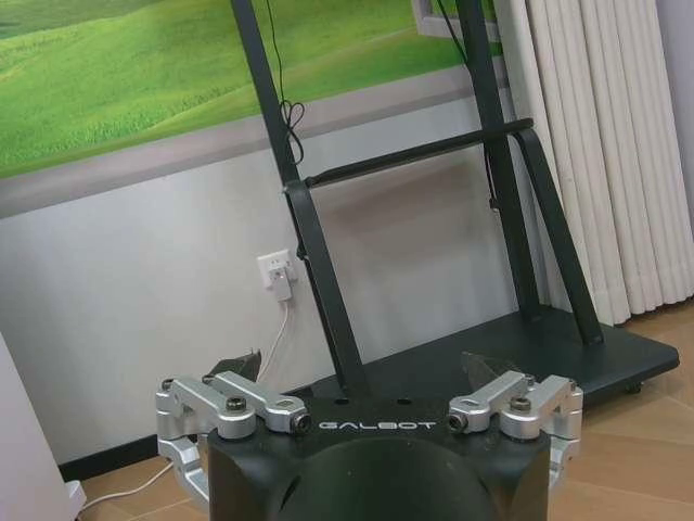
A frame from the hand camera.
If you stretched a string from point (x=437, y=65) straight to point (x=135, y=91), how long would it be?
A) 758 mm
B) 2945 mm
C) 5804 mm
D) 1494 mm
A) 758 mm
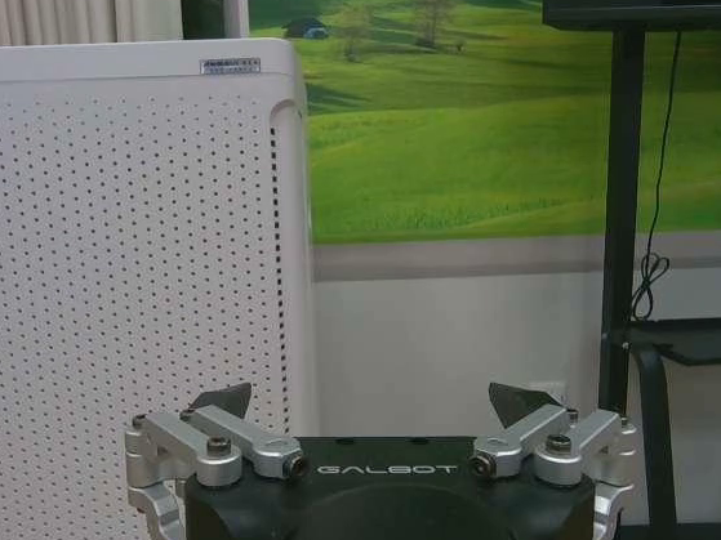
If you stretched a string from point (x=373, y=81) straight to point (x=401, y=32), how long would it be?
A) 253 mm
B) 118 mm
B) 118 mm
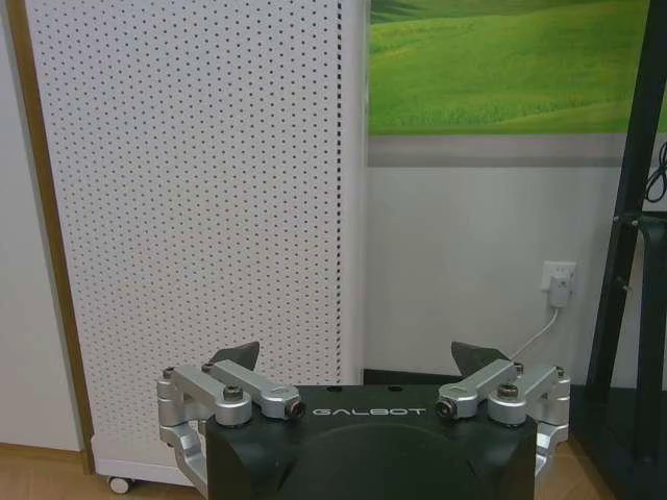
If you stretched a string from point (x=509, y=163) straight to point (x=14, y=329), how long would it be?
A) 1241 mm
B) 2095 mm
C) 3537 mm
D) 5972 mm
A) 1241 mm
